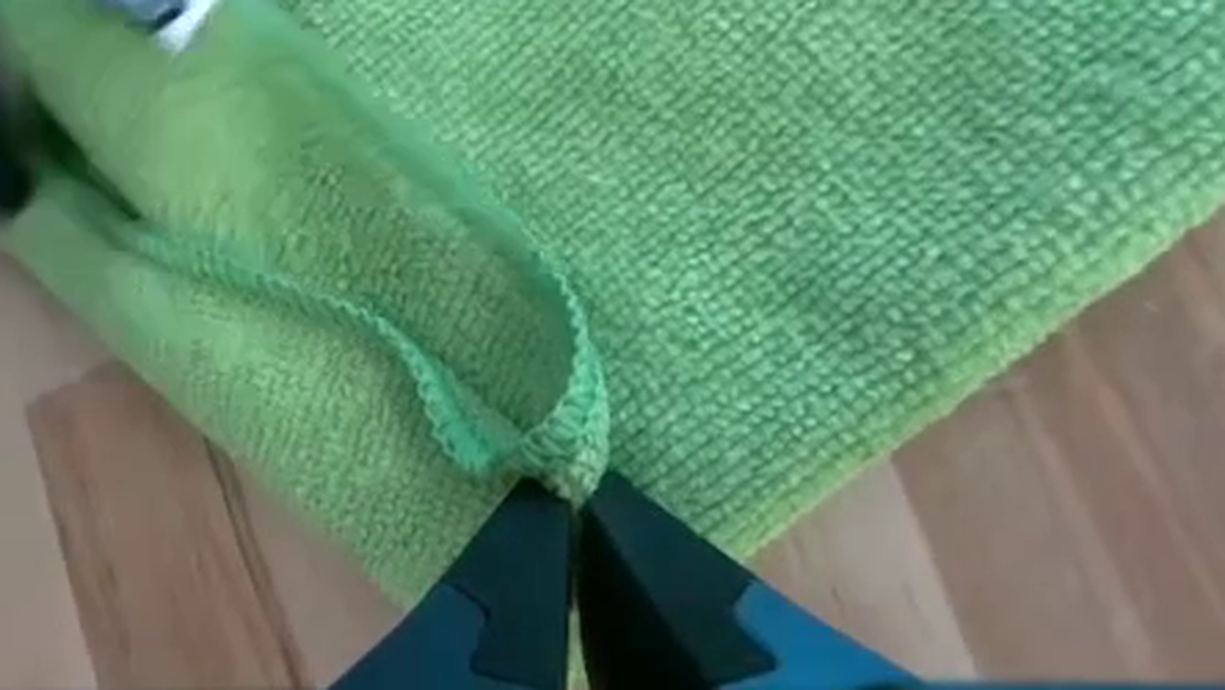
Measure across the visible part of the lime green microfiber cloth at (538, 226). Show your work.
True span ≈ 17.0 cm
Endpoints: (15, 226), (1193, 226)
Span in the image = 1193 - 15 = 1178 px
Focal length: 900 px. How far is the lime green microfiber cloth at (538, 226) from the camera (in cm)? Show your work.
Distance = focal length * true span / span in the image = 900 * 17.0 / 1178 = 13.0 cm
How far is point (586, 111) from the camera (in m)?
0.122
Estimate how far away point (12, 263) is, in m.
0.163
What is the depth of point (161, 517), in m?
0.148
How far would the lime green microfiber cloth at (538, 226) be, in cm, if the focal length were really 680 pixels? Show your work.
Distance = focal length * true span / span in the image = 680 * 17.0 / 1178 = 9.8 cm
